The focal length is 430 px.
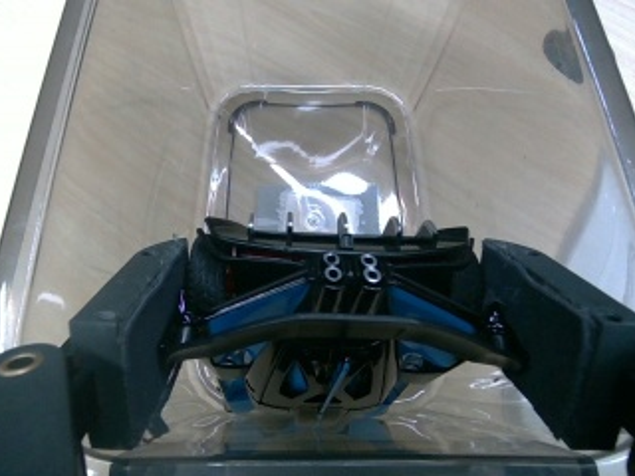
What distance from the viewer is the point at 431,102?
28.7cm

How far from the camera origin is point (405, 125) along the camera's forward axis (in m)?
0.279

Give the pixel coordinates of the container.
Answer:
(26, 221)

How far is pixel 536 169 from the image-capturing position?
0.272m

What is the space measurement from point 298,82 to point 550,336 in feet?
0.817

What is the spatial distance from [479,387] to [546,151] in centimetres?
15.6

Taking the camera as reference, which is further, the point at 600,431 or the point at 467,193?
the point at 467,193

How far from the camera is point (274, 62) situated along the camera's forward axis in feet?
0.956

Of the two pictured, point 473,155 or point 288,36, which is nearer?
point 473,155

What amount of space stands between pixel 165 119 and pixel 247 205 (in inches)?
3.20

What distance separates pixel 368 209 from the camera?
25.4 cm

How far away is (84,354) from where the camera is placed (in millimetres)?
63

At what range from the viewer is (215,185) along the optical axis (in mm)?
254

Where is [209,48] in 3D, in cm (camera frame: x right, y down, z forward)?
(-7.5, -13.1, 29.3)

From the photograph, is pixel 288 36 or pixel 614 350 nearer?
pixel 614 350

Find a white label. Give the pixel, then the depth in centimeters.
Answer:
(314, 209), 25.2 centimeters

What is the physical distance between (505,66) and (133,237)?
0.269 metres

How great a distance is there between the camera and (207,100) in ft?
0.907

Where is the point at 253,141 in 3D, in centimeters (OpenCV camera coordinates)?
(-4.0, -6.0, 26.7)
